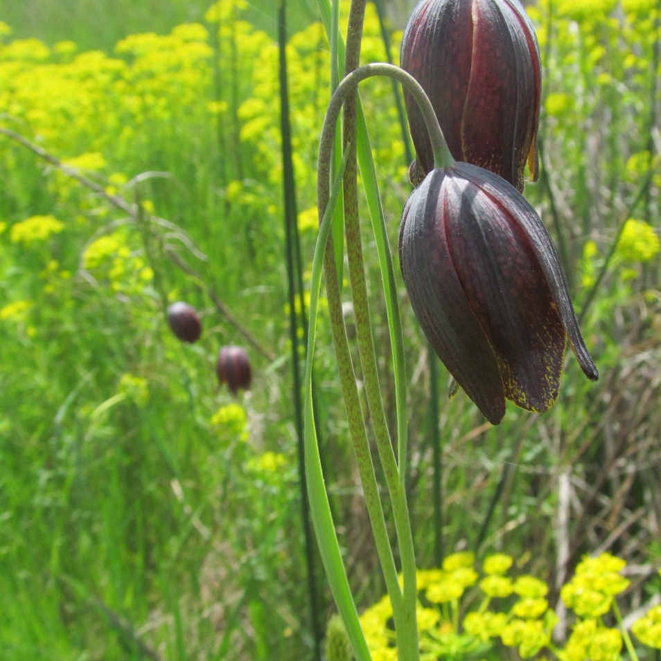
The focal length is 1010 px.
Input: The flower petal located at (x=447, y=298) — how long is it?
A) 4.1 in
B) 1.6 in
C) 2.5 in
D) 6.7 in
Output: B
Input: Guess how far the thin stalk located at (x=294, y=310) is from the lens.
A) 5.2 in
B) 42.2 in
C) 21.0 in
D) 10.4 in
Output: D
